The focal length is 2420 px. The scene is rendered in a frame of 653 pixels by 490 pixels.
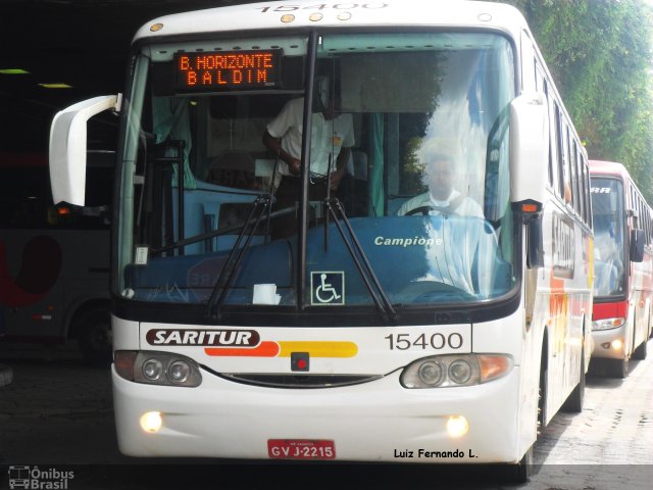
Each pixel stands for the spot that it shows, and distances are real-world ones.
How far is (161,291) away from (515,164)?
2345mm

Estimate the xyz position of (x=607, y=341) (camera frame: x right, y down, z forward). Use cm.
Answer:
(411, 141, 3547)

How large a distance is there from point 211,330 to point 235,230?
0.75 metres

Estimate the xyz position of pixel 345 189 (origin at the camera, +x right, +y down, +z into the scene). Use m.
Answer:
(0.11, -0.33, 14.24)

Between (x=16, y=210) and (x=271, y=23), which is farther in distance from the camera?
(x=16, y=210)

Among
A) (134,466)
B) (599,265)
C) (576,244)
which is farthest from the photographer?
(599,265)

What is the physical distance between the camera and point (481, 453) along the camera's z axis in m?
13.7

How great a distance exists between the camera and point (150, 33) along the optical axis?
15.2m

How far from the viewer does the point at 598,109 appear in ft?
155

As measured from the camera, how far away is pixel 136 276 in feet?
47.8

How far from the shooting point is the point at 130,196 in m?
14.9

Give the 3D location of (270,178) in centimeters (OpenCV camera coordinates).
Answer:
(-33, -40, 1437)

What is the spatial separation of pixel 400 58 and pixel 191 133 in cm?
143

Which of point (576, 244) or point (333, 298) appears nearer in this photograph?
point (333, 298)

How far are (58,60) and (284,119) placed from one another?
26160 mm

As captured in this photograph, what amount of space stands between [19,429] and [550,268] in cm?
675

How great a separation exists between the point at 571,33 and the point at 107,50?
24.2 feet

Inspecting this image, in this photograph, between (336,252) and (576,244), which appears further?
(576,244)

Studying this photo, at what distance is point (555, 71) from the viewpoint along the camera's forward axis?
41250mm

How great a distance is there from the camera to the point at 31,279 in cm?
3834

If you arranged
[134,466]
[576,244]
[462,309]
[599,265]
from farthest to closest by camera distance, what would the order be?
1. [599,265]
2. [576,244]
3. [134,466]
4. [462,309]

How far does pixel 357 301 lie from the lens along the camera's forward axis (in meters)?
13.7

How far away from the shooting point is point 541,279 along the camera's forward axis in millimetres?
16437
